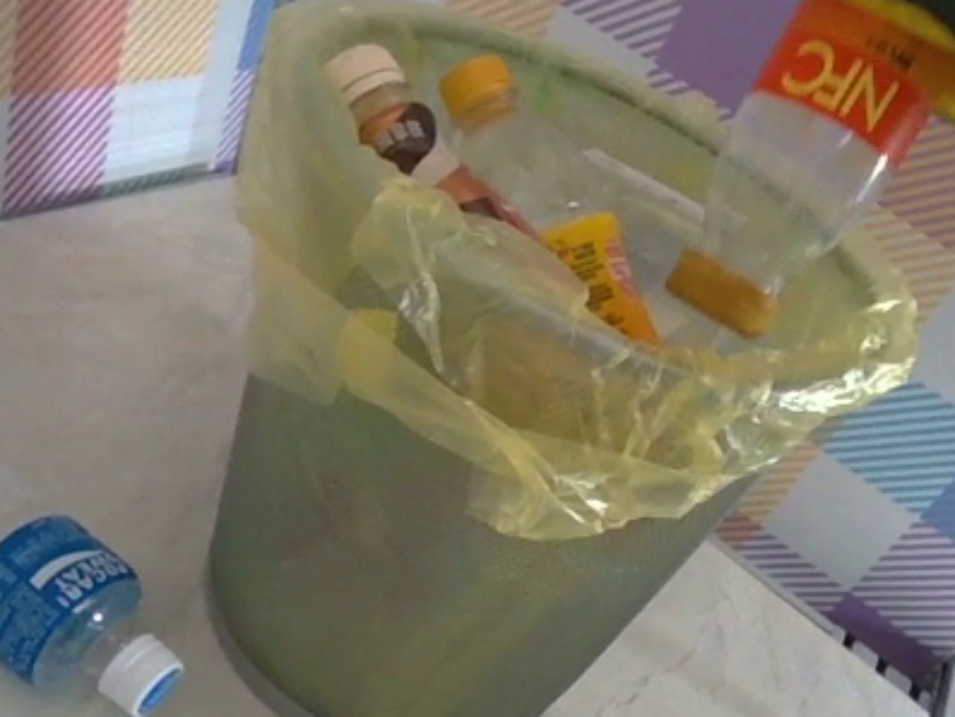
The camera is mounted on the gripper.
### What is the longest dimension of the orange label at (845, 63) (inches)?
I'd put the orange label at (845, 63) at 2.1 inches.

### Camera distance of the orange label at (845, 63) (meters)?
Estimated at 0.299 meters.

